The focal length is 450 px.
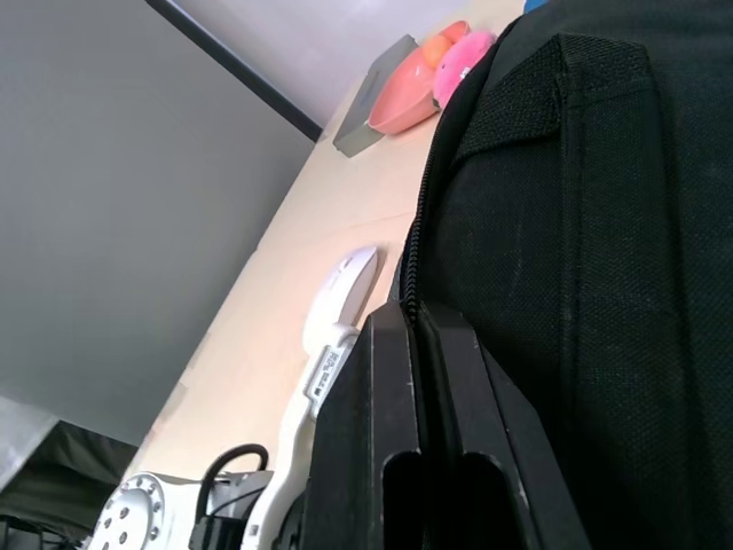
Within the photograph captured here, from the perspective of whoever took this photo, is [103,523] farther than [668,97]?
Yes

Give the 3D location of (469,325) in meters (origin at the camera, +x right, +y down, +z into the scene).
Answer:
(0.020, 0.011, 0.087)

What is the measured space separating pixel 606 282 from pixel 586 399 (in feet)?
0.075

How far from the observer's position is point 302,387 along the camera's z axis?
0.196 meters

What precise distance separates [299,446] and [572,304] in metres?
0.136

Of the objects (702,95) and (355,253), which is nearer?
(702,95)

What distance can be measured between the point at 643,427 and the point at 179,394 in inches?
25.78

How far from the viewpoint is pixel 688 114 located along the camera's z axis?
3.85 inches

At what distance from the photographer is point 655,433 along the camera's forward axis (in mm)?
72

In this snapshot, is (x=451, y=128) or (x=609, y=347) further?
(x=451, y=128)

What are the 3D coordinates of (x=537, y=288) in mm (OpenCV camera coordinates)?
(36, 4, 95)

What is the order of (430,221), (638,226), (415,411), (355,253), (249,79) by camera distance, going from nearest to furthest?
1. (415,411)
2. (638,226)
3. (430,221)
4. (355,253)
5. (249,79)

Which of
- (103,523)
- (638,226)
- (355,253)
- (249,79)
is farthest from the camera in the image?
(249,79)

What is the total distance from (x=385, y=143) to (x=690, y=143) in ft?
1.569

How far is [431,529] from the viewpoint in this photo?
0.203ft

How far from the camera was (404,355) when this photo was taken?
2.93 inches

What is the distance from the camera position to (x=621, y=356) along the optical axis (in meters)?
0.079

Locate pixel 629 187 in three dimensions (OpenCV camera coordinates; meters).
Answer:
(0.055, -0.017, 0.094)

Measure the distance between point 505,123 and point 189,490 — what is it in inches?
8.70

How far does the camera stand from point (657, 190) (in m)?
0.091

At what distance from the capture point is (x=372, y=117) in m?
0.551

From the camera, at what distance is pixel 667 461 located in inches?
2.76
